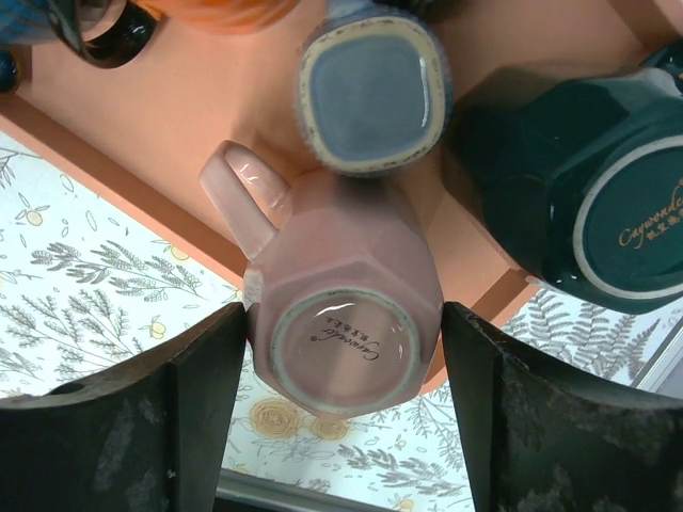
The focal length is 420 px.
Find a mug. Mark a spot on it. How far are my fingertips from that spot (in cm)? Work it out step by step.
Where the fingertips would meet: at (340, 315), depth ~ 14.9 cm
Mug: at (345, 298), depth ~ 12.0 cm
Forward = object depth - fingertip depth = 12.0 - 14.9 = -2.9 cm
Right of the fingertips ~ 0.2 cm
Down from the fingertips ~ -0.9 cm
Distance = sqrt(forward**2 + right**2 + down**2) = sqrt((-2.9)**2 + 0.2**2 + (-0.9)**2) = 3.0 cm
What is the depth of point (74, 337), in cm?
28.4
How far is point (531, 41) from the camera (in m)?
0.197
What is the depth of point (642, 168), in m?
0.106
